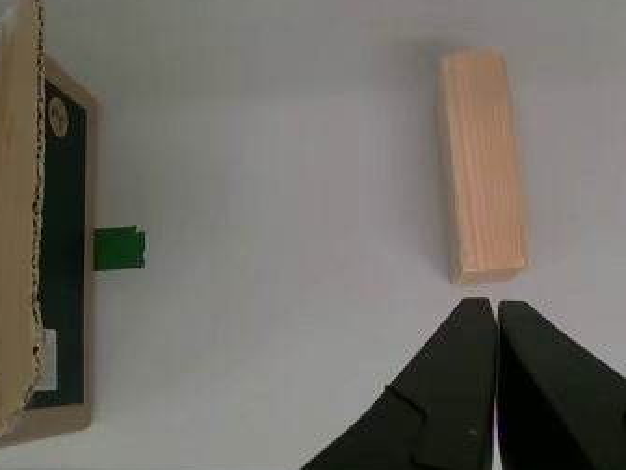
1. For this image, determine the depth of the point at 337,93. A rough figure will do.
I'd estimate 46 cm.
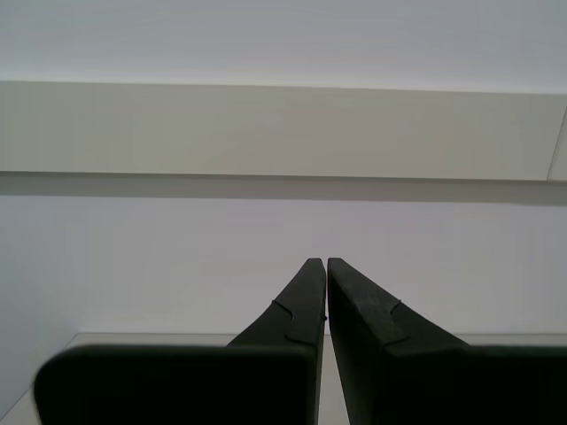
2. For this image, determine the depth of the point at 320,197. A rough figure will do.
I'd estimate 52 cm.
